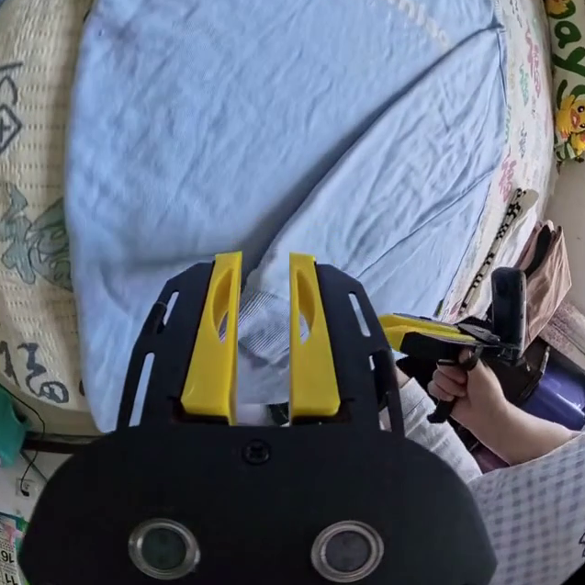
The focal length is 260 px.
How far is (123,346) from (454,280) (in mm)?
641

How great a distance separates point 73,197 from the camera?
128 millimetres

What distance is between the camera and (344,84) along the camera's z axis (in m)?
0.183

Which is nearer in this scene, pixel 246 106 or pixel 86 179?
pixel 86 179

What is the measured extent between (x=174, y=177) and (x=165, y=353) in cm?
14.2

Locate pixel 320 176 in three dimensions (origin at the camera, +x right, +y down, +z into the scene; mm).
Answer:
(28, -103, 217)

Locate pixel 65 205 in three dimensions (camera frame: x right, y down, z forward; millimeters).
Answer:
(-161, -56, 129)

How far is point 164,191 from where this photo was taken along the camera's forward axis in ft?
0.531

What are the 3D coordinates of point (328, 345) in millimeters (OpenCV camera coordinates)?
(12, 17, 82)

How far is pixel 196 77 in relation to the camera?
5.12 inches

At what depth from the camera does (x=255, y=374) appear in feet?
1.063

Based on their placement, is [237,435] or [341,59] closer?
[237,435]

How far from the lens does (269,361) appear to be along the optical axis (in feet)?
1.044

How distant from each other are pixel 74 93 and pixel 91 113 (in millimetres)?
21

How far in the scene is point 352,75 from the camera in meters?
0.181

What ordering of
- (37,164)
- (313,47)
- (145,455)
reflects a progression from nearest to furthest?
(145,455) < (37,164) < (313,47)

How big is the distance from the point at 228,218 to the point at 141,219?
69mm

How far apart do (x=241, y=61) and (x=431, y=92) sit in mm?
241

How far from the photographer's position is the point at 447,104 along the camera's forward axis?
251 mm

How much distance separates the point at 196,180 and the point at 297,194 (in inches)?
3.53

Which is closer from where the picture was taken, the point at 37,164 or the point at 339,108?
the point at 37,164

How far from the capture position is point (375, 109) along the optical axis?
21.0cm

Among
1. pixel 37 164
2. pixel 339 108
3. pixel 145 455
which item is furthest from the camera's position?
pixel 339 108
